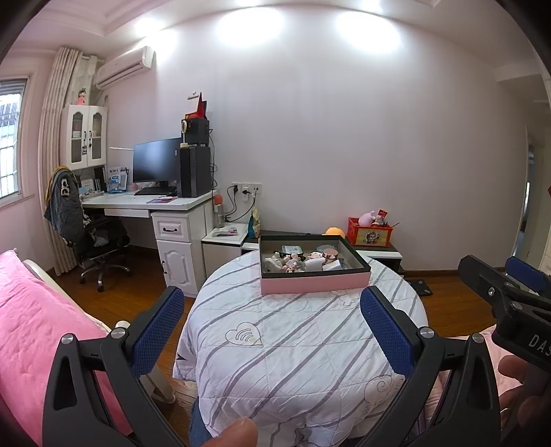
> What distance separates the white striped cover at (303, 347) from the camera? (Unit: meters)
I'd say 0.3 metres.
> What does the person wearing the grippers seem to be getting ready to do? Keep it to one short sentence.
They seem to be getting ready to handle or sort the small items in the open box on the table.
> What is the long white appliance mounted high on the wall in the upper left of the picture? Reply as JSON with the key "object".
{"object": "air conditioner"}
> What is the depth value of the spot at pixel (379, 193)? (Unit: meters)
It's roughly 1.6 metres from the lens.
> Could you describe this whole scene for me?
This is a fisheye view of a bright bedroom with pale walls, a wooden floor and a pink-covered bed on the left. A table draped in a white patterned cloth stands in the middle with an open box of small items on it, and a desk with a monitor and an office chair sits behind it to the left. Black gripper jaws with blue pads reach in from the lower part of the view.
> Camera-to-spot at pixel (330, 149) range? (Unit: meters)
That's 1.5 metres.
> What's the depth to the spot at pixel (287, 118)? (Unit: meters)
The depth is 1.5 metres.
